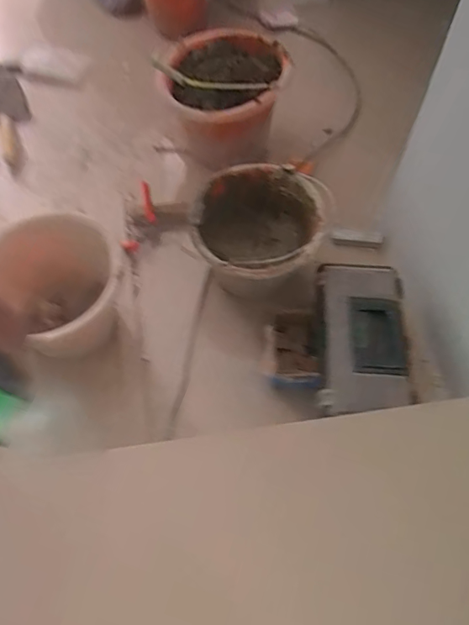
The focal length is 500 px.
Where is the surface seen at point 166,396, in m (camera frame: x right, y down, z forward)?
(-0.114, 0.142, 0.843)

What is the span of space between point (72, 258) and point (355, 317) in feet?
1.68

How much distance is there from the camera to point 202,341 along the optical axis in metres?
0.98

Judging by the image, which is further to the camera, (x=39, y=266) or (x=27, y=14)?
(x=27, y=14)

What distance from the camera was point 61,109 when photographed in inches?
49.92

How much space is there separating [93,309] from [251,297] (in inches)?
11.97

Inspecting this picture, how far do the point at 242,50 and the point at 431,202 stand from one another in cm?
65.5

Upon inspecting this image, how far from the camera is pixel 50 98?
128.0 centimetres

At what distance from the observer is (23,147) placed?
1199 mm

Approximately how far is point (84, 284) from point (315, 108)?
0.65 m

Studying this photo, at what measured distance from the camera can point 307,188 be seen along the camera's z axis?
2.955 feet

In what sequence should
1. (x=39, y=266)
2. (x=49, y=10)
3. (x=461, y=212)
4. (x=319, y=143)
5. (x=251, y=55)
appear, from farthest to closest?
(x=49, y=10) > (x=461, y=212) > (x=319, y=143) > (x=251, y=55) > (x=39, y=266)

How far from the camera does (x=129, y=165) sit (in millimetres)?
1193

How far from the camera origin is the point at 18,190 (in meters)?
1.11

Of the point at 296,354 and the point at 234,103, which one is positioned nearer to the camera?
the point at 296,354

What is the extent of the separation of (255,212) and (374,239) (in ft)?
0.82

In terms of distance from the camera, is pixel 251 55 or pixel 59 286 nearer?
pixel 59 286

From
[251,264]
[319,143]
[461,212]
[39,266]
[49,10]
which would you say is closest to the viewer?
[251,264]

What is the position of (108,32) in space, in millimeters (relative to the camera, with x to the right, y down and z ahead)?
(-382, -853, 1523)

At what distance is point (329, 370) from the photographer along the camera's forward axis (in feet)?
2.61

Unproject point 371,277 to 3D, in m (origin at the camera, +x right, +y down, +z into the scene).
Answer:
(0.233, -0.059, 0.850)

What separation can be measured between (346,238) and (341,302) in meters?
0.24

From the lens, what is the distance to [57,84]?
127.5 centimetres
